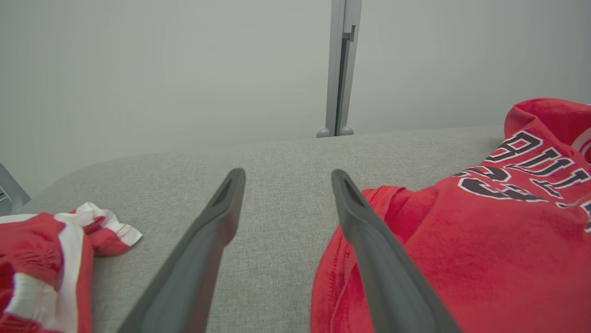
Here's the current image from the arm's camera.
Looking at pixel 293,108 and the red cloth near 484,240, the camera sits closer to the red cloth near 484,240.
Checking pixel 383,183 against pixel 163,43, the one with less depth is pixel 383,183.
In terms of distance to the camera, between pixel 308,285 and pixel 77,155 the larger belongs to pixel 77,155.
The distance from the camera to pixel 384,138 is 36.2 centimeters.
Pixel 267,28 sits 50.1 centimeters from the camera.
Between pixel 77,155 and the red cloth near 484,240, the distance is 88.2 centimeters.
